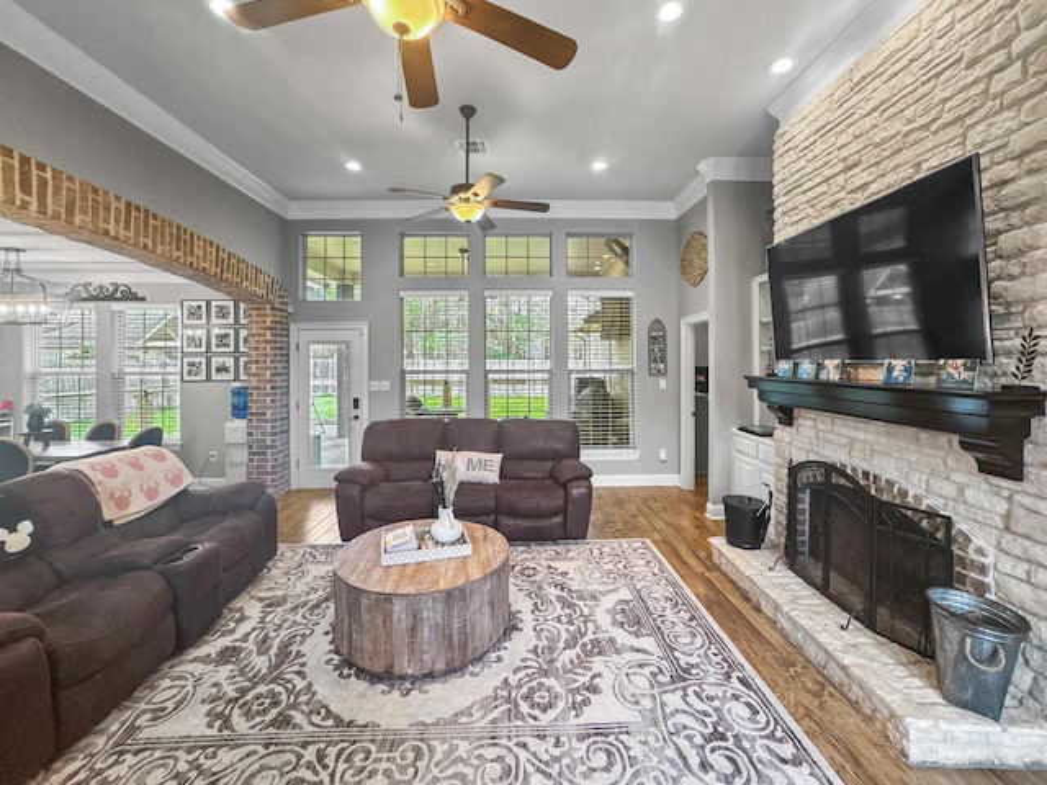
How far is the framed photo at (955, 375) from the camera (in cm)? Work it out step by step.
Endpoints: (937, 374), (977, 374)
Actual size ≈ 17.1 cm
Apparent size = 977 - 937 = 40 px
Focal length ≈ 440 px
Distance from the camera = focal length * actual size / apparent size = 440 * 17.1 / 40 = 188.1 cm
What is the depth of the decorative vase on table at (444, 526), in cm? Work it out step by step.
Endpoints: (447, 507), (446, 545)
Actual size ≈ 21.6 cm
Apparent size = sqrt((447 - 446)^2 + (545 - 507)^2) = 38 px
Distance from the camera = focal length * actual size / apparent size = 440 * 21.6 / 38 = 250.1 cm
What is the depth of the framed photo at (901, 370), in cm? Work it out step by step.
Endpoints: (884, 372), (913, 372)
Actual size ≈ 14.2 cm
Apparent size = 913 - 884 = 29 px
Distance from the camera = focal length * actual size / apparent size = 440 * 14.2 / 29 = 215.4 cm
